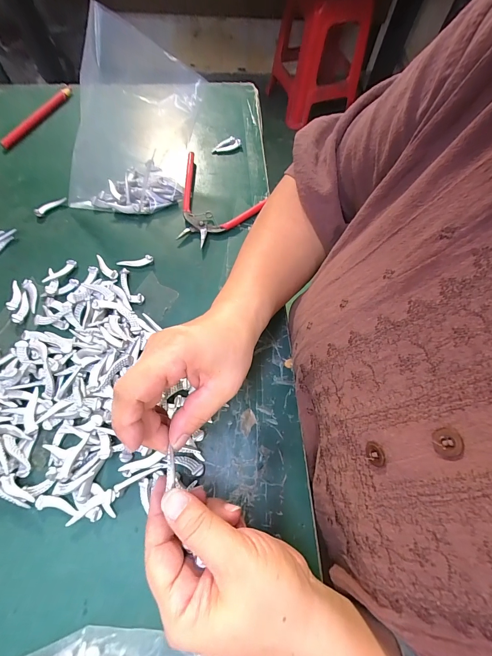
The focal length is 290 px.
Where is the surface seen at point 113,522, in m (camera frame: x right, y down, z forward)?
(-0.106, 0.156, 0.237)

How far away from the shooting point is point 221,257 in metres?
0.34

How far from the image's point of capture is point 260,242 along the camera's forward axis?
272mm

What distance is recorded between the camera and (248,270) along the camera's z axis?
0.26 metres

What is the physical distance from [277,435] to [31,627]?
0.733ft

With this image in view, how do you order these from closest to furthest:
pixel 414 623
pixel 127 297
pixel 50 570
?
1. pixel 414 623
2. pixel 50 570
3. pixel 127 297

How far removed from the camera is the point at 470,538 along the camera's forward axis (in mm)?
126

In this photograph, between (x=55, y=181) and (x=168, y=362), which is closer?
(x=168, y=362)

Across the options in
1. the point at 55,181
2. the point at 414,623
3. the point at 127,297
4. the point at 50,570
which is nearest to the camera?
the point at 414,623

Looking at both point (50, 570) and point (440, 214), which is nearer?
point (440, 214)

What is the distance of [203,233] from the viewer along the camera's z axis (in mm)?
340

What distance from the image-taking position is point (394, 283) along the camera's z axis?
17.2cm

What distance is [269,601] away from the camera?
15.1 centimetres

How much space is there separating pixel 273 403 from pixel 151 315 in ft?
0.50

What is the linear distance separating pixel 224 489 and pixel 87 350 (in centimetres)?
17.5

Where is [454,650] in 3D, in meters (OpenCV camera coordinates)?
(0.092, 0.142, 0.130)

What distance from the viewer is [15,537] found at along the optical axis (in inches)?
9.15

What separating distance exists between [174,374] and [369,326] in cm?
12.4

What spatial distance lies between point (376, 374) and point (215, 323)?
0.11 meters

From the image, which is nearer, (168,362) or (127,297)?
(168,362)

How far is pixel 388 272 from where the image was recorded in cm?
17.6

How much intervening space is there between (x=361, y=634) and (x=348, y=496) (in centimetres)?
7.2

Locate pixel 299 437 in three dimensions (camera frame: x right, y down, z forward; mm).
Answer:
(48, 98, 264)
